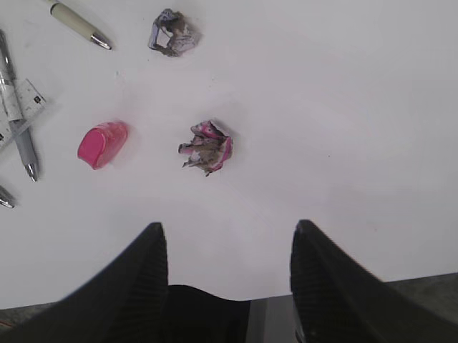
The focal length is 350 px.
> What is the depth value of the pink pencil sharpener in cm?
26.8 cm
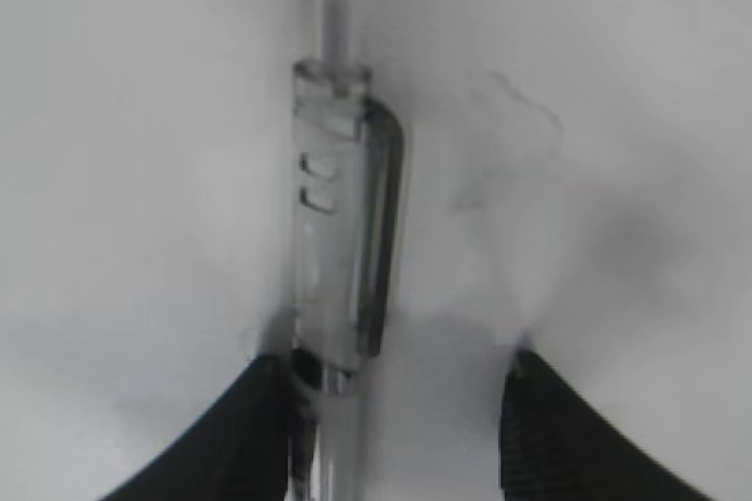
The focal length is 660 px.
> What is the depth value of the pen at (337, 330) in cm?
10.5 cm
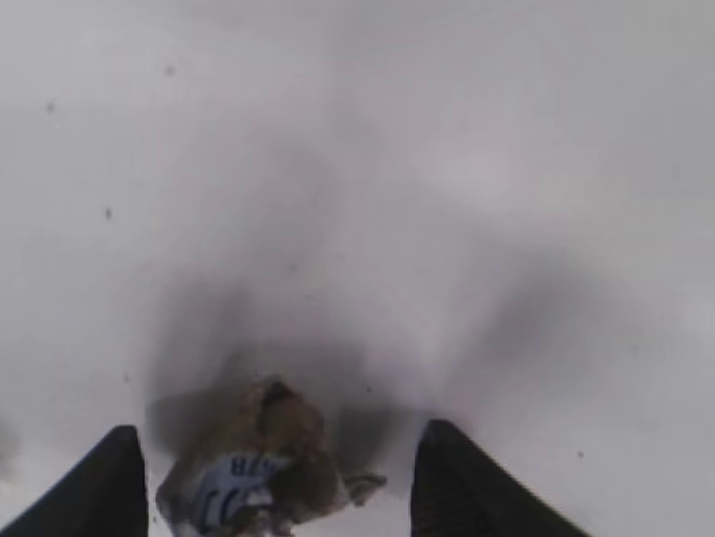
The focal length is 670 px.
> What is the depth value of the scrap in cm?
10.2 cm
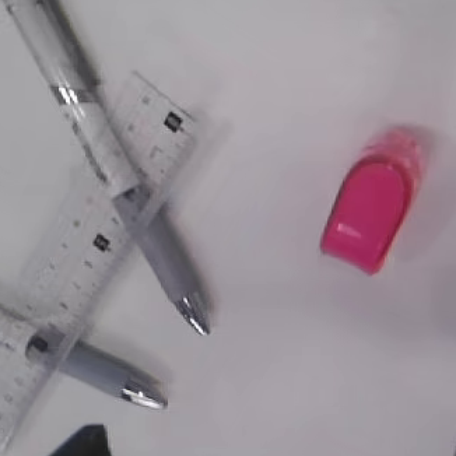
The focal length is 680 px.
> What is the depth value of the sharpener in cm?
18.2 cm
